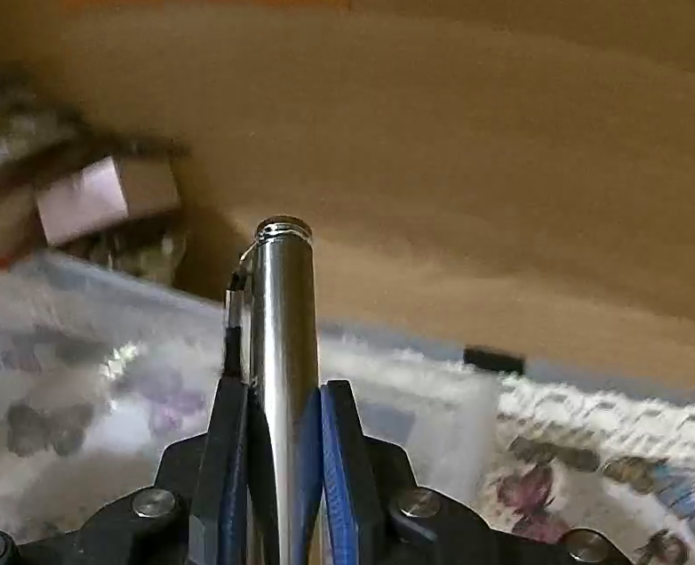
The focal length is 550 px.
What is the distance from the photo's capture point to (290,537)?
0.092 metres

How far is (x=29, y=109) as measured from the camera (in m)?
0.340

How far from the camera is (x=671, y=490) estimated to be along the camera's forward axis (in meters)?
0.261

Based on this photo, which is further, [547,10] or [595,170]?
[595,170]

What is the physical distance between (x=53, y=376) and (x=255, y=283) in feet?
0.763

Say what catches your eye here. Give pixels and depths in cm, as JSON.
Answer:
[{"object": "silver cylinder", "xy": [284, 388], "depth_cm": 11.2}]

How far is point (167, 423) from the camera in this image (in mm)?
284

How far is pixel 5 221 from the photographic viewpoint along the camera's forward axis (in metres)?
0.304

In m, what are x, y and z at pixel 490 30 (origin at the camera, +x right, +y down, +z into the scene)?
(0.083, -0.138, 0.277)

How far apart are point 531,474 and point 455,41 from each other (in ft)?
0.790

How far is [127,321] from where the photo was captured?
1.051 ft

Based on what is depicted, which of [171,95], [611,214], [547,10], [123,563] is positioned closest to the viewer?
[123,563]

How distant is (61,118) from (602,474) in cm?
42.6

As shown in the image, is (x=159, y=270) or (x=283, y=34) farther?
(x=159, y=270)

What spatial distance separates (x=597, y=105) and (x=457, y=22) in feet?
0.307

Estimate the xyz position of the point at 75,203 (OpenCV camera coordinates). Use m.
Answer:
(-0.170, -0.050, 0.313)

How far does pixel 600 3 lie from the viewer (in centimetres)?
25.1

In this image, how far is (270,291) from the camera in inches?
5.08
